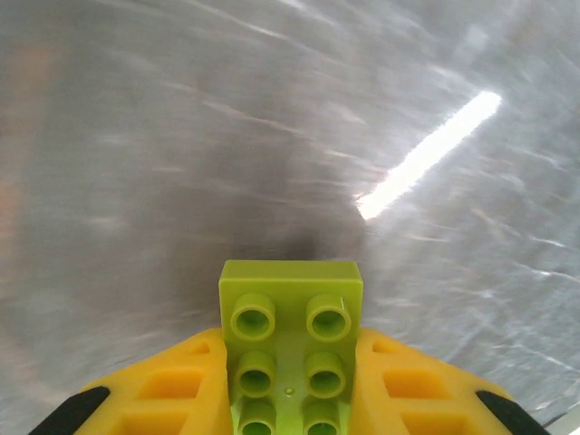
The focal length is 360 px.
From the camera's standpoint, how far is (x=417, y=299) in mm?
107

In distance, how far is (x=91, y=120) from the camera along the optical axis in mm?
83

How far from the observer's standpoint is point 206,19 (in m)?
0.078

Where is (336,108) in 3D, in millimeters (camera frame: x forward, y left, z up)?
(86, -12, 27)

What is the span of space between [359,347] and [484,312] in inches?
2.14

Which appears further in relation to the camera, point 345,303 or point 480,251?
point 480,251

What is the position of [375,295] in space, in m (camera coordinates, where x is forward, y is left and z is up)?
(0.105, -0.027, -0.023)

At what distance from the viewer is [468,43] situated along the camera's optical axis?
8.4 cm

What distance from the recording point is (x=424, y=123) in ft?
0.293

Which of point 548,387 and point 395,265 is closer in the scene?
point 395,265

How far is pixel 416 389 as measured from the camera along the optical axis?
0.234 ft

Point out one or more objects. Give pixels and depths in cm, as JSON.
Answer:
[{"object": "studded brick", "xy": [290, 290], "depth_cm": 7.8}]

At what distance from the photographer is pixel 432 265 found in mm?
103

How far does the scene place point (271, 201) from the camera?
0.093 meters

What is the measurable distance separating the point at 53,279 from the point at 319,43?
0.092 m

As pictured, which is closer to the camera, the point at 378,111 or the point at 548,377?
the point at 378,111

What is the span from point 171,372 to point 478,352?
0.321ft

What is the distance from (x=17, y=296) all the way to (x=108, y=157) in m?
0.048
